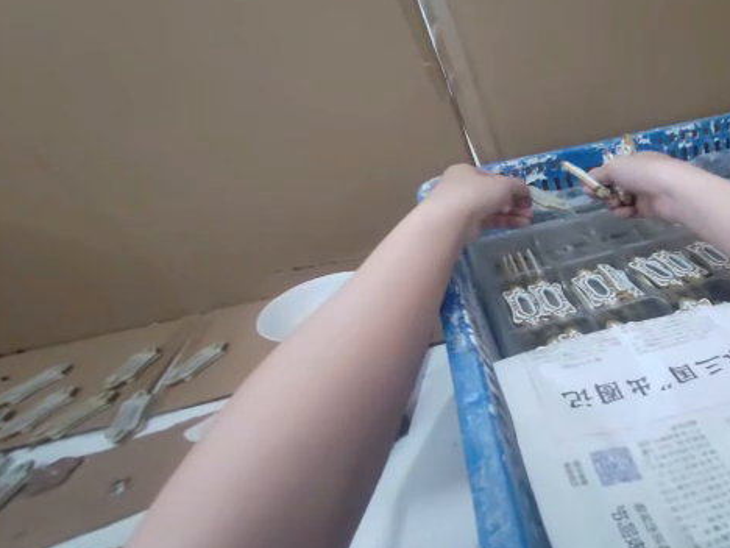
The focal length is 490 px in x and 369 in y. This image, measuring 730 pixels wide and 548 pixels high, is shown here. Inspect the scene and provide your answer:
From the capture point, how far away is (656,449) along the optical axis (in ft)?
0.63

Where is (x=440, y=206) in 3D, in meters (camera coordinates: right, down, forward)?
(0.042, -0.052, 0.286)

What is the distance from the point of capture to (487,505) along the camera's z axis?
0.574 ft

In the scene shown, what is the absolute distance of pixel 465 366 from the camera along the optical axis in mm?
239

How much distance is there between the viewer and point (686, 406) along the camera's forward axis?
202 millimetres

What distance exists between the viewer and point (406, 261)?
25.8cm

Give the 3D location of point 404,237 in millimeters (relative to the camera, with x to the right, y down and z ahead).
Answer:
(21, -26, 271)

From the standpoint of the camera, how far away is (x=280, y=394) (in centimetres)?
20.0

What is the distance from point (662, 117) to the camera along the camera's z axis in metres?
0.45

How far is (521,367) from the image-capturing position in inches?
9.89

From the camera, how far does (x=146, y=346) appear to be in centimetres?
64.0

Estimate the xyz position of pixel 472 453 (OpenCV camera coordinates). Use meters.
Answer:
(0.041, 0.091, 0.197)
